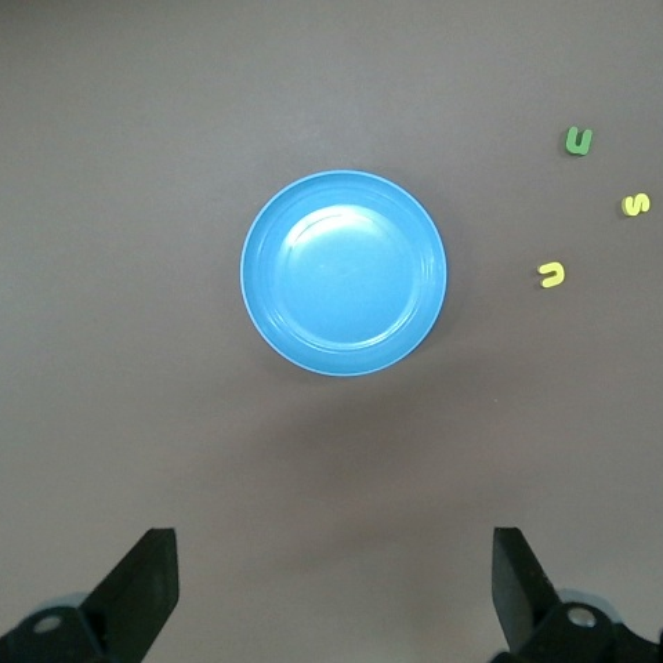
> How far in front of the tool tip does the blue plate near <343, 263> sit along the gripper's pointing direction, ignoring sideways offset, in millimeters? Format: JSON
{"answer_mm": 375}
